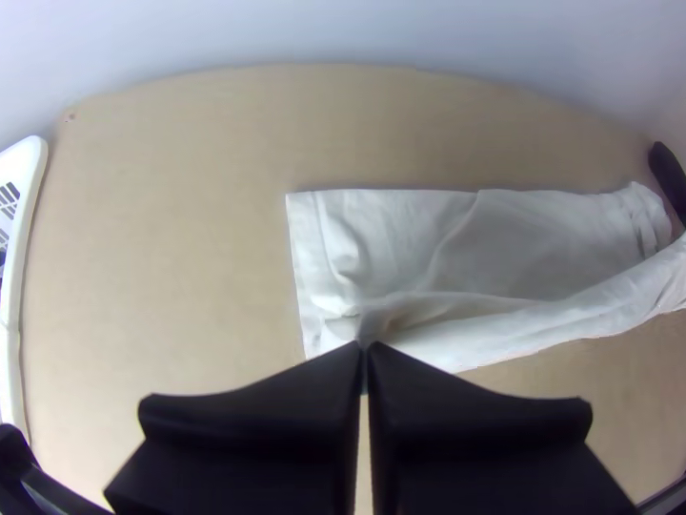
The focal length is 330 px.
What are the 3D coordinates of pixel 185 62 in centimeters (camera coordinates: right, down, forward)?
(-24.0, -29.0, 38.8)

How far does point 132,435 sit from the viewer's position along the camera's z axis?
6.89 inches

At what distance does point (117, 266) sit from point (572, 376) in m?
0.42

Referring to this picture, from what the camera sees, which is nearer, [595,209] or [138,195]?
[138,195]

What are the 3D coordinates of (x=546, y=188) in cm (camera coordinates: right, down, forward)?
(24.4, -8.5, 33.7)

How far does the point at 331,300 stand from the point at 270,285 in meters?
0.05

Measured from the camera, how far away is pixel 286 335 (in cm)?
22.5

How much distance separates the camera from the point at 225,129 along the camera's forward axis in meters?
0.29

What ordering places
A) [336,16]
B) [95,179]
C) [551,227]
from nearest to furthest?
[95,179], [551,227], [336,16]

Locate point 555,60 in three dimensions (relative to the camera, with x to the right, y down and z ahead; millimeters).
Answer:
(415, -398, 464)

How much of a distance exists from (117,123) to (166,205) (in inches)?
5.63

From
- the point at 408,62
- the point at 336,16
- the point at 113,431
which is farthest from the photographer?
the point at 408,62

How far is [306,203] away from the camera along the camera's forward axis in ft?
0.88

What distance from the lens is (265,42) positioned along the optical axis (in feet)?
1.29

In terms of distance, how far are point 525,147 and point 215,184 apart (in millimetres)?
366

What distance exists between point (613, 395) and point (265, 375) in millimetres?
353

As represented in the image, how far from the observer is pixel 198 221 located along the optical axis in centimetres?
24.8

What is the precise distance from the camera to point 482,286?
10.09 inches

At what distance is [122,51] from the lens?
327 mm

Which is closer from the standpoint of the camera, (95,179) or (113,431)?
(113,431)

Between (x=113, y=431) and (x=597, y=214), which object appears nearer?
(x=113, y=431)

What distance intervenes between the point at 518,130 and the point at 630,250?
0.741 ft

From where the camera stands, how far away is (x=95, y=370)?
18.7cm
